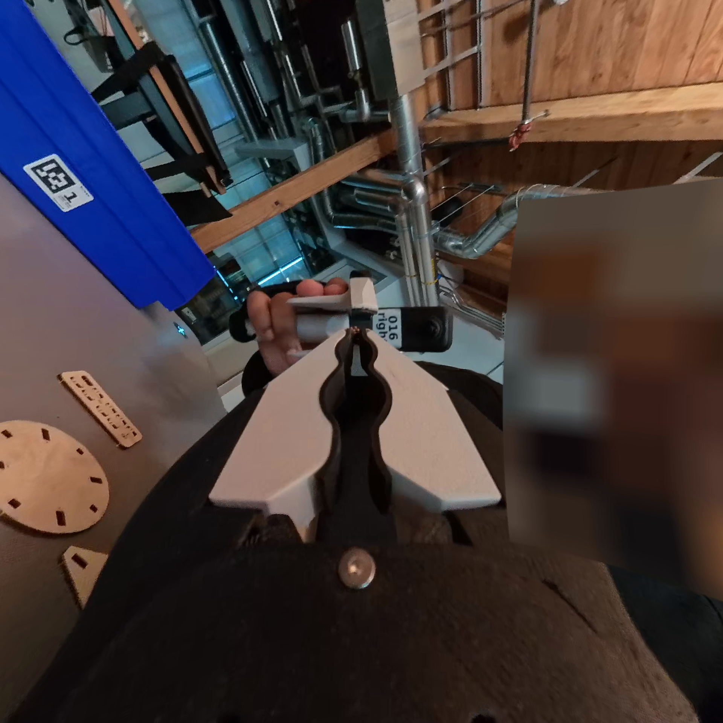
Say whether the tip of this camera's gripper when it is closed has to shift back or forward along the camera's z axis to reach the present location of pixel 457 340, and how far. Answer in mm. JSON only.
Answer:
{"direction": "forward", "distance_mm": 3217}

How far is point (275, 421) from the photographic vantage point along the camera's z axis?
0.083 meters

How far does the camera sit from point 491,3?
7.153 feet

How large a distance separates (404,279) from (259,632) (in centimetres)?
368.5

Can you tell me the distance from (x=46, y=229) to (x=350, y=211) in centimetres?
419.1

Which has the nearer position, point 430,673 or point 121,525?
point 430,673

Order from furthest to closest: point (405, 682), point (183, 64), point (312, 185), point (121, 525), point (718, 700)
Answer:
1. point (183, 64)
2. point (312, 185)
3. point (718, 700)
4. point (121, 525)
5. point (405, 682)

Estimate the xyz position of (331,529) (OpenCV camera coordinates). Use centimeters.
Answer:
(-2.7, 15.3, 27.5)

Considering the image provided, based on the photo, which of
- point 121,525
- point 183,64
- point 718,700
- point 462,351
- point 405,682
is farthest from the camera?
point 183,64

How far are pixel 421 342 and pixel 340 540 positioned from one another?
7.68 inches

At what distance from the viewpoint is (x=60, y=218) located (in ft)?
0.986

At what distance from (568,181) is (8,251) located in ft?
10.620

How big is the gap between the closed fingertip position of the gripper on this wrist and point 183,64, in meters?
7.362

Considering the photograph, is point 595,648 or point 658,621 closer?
point 595,648

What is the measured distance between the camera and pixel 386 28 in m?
2.012

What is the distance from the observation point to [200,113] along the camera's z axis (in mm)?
1247

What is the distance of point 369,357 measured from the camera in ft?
0.391

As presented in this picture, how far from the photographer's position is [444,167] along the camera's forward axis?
3.327 meters

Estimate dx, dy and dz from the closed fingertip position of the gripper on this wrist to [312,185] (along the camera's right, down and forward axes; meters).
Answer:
(-0.438, -1.571, 2.573)

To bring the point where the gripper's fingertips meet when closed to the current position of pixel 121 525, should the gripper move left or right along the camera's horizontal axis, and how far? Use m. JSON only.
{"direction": "left", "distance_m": 0.111}

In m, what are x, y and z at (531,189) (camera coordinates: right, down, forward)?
(1.123, -1.137, 2.007)

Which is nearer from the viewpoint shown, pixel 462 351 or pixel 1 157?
pixel 1 157

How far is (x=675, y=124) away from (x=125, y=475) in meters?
2.557

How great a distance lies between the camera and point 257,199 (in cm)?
255.5

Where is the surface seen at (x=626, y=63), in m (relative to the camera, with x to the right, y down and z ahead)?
(1.600, -1.800, 1.834)

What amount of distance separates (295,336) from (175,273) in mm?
221

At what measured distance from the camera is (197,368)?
0.448m
